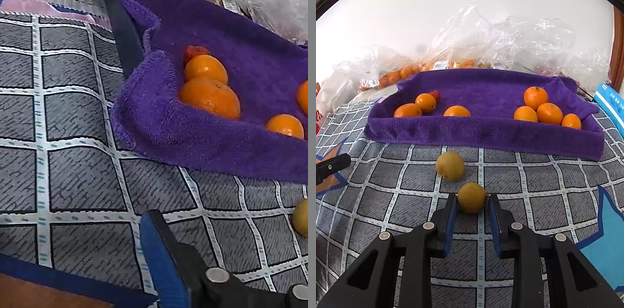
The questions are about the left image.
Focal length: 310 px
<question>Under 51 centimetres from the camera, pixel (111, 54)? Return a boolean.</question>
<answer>True</answer>
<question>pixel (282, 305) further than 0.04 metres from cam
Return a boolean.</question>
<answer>True</answer>
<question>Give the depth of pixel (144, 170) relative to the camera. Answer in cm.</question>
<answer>It's roughly 16.6 centimetres from the lens.</answer>
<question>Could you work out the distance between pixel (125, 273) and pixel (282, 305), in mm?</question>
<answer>Just about 68 millimetres.</answer>
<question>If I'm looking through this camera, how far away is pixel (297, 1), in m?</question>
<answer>The depth is 0.385 metres.</answer>
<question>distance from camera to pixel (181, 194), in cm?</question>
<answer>Roughly 16.4 centimetres.</answer>
